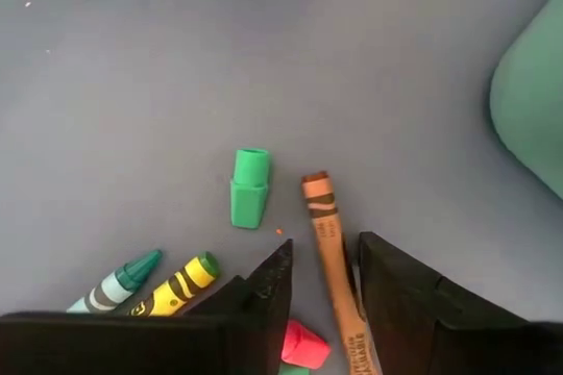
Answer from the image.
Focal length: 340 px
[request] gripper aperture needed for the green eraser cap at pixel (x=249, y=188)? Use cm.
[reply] 1.0
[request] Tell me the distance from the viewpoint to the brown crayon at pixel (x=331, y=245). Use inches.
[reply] 3.9
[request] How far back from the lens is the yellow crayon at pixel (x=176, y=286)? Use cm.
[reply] 9.3
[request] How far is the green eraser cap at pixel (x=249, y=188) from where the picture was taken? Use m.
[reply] 0.093
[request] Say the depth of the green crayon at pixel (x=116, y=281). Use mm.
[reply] 93
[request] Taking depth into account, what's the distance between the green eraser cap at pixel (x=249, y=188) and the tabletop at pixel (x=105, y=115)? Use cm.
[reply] 4.9
